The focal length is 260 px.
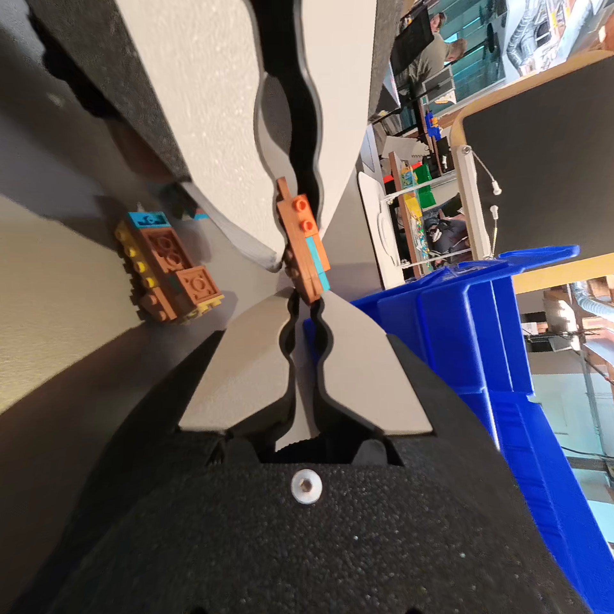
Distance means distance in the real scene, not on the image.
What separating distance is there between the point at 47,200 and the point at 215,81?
92mm

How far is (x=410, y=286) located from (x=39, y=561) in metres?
0.21

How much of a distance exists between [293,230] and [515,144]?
53.5cm

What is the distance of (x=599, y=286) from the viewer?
16.309 ft

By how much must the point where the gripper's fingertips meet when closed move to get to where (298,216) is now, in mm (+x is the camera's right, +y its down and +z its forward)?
(-3, -27, -42)

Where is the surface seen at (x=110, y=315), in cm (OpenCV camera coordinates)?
(-8.6, 0.4, 11.3)

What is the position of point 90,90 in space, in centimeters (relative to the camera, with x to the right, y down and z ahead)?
(-5.7, -5.8, 6.8)

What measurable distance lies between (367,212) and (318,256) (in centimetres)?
37.5

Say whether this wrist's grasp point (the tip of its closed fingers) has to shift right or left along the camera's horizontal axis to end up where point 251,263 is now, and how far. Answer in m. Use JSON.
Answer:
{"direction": "left", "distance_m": 0.041}

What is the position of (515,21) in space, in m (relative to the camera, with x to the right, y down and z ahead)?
(3.679, -5.034, 4.549)

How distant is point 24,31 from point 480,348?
0.50 metres

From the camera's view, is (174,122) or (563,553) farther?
(563,553)

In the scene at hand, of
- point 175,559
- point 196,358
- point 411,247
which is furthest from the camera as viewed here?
point 411,247

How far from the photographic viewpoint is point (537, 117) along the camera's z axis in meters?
0.41

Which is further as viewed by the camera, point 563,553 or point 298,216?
point 563,553

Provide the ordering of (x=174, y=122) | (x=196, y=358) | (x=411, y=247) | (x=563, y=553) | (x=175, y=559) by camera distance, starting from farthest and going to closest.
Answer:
1. (x=411, y=247)
2. (x=563, y=553)
3. (x=196, y=358)
4. (x=174, y=122)
5. (x=175, y=559)

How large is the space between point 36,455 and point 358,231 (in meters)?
0.39

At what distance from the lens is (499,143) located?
433mm

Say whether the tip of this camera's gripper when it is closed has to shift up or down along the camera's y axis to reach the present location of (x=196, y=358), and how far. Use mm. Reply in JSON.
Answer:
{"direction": "down", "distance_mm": 25}

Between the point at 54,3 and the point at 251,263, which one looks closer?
the point at 54,3

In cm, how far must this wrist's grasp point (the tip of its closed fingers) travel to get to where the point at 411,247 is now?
160.0

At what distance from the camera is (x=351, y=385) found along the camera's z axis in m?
0.07

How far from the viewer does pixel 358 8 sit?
70 millimetres

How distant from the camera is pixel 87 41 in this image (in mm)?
47

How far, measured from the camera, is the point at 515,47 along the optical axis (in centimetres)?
476.1

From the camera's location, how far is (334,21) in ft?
0.22

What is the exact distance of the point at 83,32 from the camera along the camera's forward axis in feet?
0.15
